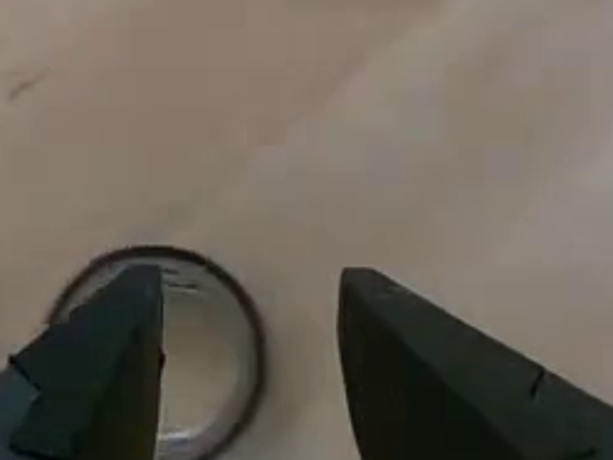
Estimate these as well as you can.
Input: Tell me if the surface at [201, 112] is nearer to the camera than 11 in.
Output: Yes
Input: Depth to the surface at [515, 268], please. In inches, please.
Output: The surface at [515, 268] sits about 7.2 in away.
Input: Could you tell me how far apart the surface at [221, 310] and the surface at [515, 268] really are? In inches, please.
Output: Just about 2.5 in.
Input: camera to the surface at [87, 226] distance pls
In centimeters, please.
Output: Around 17.8 cm.
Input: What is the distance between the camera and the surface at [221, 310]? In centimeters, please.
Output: The surface at [221, 310] sits about 17.9 cm away.
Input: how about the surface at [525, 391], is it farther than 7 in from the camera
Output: No
